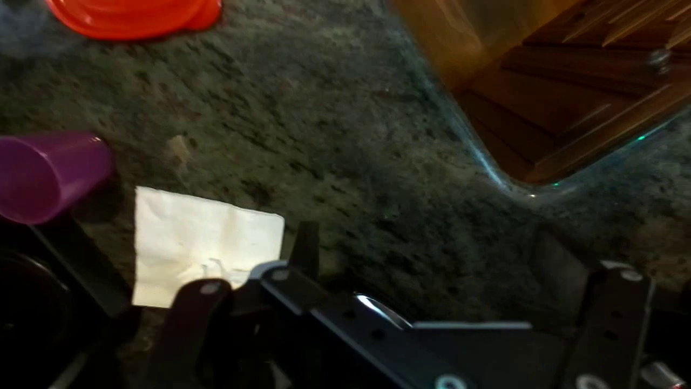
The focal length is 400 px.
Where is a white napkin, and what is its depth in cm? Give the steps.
Position in the image: (208, 232)
Opposite edges: (134, 245), (278, 259)
Apparent size = sqrt((278 - 134)^2 + (259 - 245)^2) = 145 px
Real size ≈ 15.8 cm
Depth = focal length * real size / apparent size = 400 * 15.8 / 145 = 43.6 cm
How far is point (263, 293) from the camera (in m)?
0.111
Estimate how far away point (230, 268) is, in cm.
43.3
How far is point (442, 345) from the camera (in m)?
0.089
